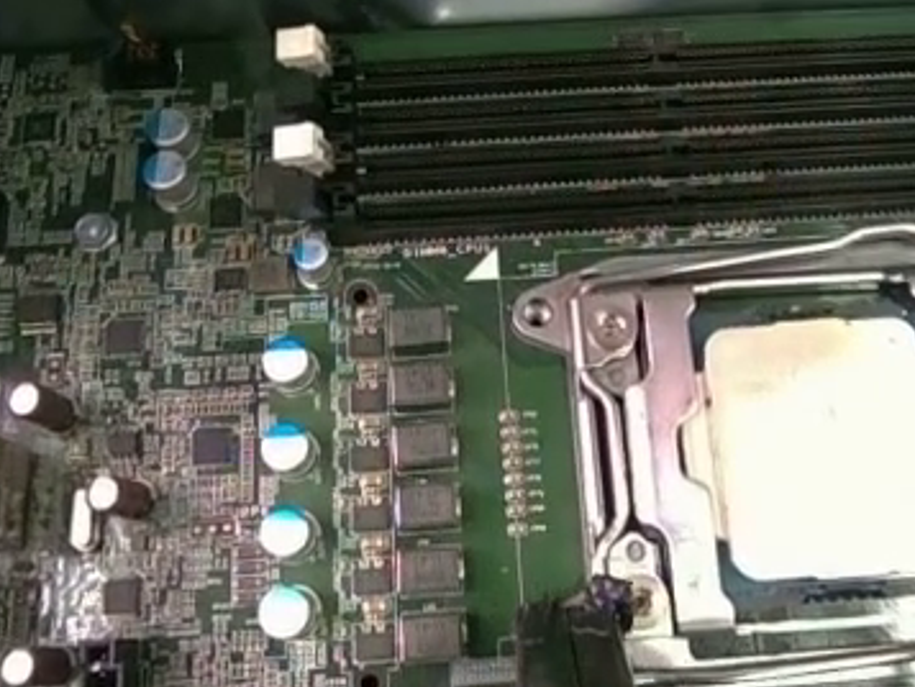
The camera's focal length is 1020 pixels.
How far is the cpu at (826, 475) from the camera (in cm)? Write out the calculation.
Actual size ≈ 4.4 cm
Opposite edges: (822, 319), (830, 578)
Size in the image = √((830 - 822)² + (578 - 319)²) = 259 px
Depth = focal length × actual size / size in the image = 1020 × 4.4 / 259 = 17.3 cm
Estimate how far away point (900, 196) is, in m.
0.20
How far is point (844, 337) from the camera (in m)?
0.18
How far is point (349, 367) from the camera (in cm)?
18.6
